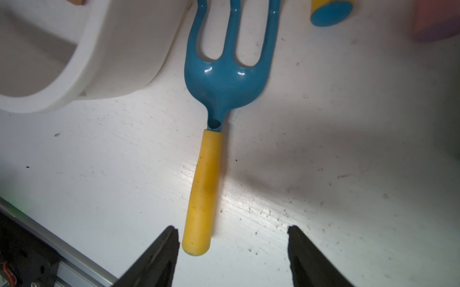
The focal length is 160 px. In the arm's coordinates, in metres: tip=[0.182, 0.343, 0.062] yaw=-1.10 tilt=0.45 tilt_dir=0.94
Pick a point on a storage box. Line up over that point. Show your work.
Storage box: at (119, 50)
Where the gripper would land: (243, 197)
Offset right in the image ≈ -0.057 m
Offset up in the image ≈ 0.097 m
Image right, in the arm's axes = (cos(yaw), sin(yaw)) = (cos(-1.10), sin(-1.10)) = (0.454, -0.891)
Image up, in the arm's axes = (-sin(yaw), cos(yaw)) = (0.891, 0.454)
Move = offset right × image right + offset up × image up = -0.057 × (0.454, -0.891) + 0.097 × (0.891, 0.454) = (0.061, 0.095) m
New position = tip + move = (0.182, 0.343) + (0.061, 0.095) = (0.243, 0.438) m
Distance to move = √(0.061² + 0.095²) = 0.113 m
Already lined up (within 0.02 m)? 0.113 ≥ 0.02, so no
